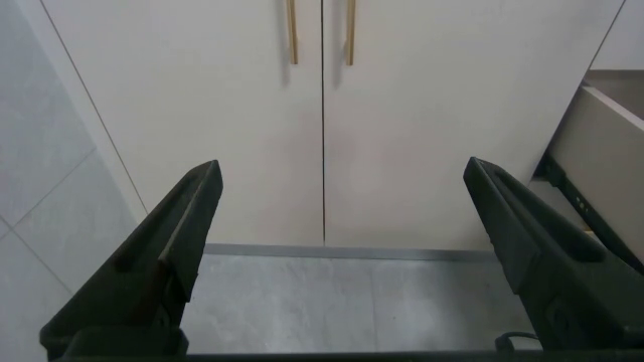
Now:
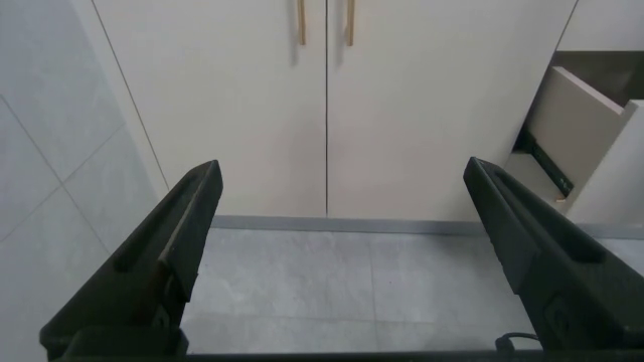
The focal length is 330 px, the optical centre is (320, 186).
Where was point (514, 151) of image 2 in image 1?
[536, 176]
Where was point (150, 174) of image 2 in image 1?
[127, 202]
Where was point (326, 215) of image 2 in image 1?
[324, 244]
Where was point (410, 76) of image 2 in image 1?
[419, 98]
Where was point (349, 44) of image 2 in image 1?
[349, 64]
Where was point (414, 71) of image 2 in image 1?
[423, 92]
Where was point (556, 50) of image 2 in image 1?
[590, 69]
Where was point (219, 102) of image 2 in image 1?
[201, 126]
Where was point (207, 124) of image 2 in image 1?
[188, 149]
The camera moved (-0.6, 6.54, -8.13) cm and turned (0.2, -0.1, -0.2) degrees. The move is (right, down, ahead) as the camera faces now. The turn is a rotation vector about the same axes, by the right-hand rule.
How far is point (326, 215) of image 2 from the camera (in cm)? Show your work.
Match in image 1: (324, 244)
Lens distortion: small
Corrected for the turn = (324, 244) rotated by (-0.2, 0.1, 0.2) degrees = (324, 245)
Parallax in y = 245 - 215 = 30 px
Pixels from centre = 245 - 186 = 59 px
Depth = (focal length * move down - pixels from centre * move ahead) / parallax = (330 * 6.54 - 59 * (-8.13)) / 30 = (2158.2 - (-479.67)) / 30 = 2637.87 / 30 = 87.9 cm
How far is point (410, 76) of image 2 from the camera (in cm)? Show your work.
Match in image 1: (419, 98)
Lens distortion: small
Corrected for the turn = (419, 98) rotated by (-0.2, 0.1, 0.2) degrees = (420, 100)
Parallax in y = 100 - 76 = 24 px
Pixels from centre = 100 - 186 = -86 px
Depth = (focal length * move down - pixels from centre * move ahead) / parallax = (330 * 6.54 - (-86) * (-8.13)) / 24 = (2158.2 - 699.18) / 24 = 1459.02 / 24 = 60.8 cm
